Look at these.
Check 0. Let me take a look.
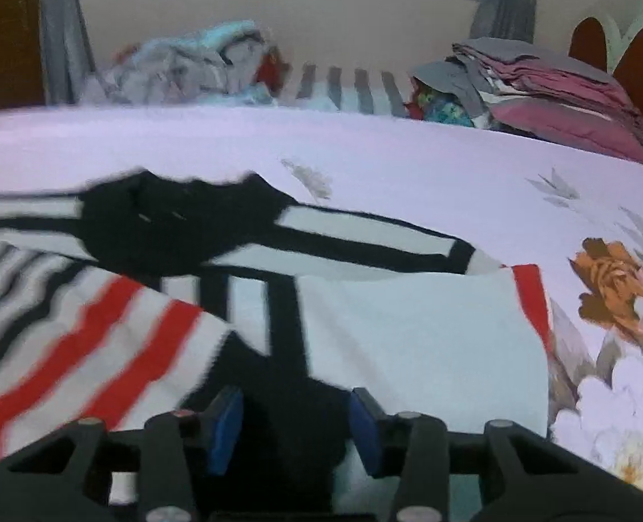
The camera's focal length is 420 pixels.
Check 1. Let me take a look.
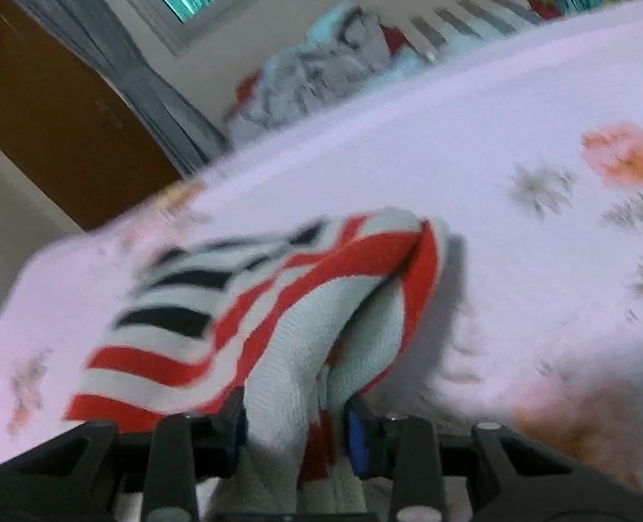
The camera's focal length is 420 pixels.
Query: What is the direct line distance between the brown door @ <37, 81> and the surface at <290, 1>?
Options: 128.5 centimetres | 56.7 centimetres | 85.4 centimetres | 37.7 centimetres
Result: 128.5 centimetres
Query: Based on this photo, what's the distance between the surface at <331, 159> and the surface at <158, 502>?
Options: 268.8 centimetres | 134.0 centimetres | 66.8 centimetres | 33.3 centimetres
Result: 33.3 centimetres
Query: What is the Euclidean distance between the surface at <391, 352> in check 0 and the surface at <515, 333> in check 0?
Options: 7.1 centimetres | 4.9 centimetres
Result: 7.1 centimetres
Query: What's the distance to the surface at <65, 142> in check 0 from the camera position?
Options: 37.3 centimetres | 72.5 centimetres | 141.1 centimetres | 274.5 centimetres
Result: 37.3 centimetres
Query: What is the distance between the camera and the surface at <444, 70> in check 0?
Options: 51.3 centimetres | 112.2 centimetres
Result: 112.2 centimetres
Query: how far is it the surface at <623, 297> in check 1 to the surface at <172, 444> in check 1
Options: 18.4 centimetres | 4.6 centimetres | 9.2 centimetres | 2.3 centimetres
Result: 18.4 centimetres
